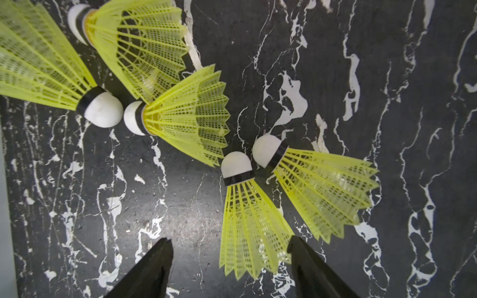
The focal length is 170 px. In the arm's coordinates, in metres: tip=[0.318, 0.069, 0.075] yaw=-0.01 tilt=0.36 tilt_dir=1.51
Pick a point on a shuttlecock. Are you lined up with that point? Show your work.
Shuttlecock: pixel (257, 233)
Spot straight below the gripper: (231, 215)
Gap right in the image ~ 0.018 m
Gap up in the image ~ -0.005 m
Image right, in the arm's axes = (cos(yaw), sin(yaw)) = (cos(-0.01), sin(-0.01)) = (1.000, -0.010)
Image up, in the arm's axes = (-sin(yaw), cos(yaw)) = (0.010, 1.000)
Move = gap right * image right + gap up * image up = 0.018 * (1.000, -0.010) + (-0.005) * (0.010, 1.000) = (0.018, -0.005) m
New position = tip + move = (0.318, 0.069) + (0.018, -0.005) = (0.336, 0.064) m
Length of the move = sqrt(0.018**2 + (-0.005)**2) = 0.019 m
Lined up (within 0.02 m)? 0.019 < 0.02, so yes
